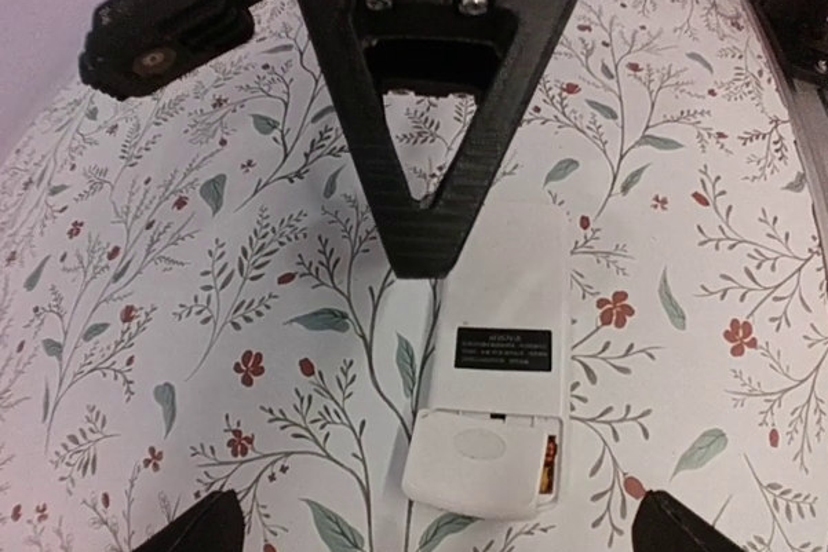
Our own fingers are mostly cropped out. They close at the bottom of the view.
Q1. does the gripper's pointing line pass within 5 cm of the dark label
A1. yes

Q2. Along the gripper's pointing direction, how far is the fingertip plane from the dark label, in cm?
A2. About 9.0 cm, forward only.

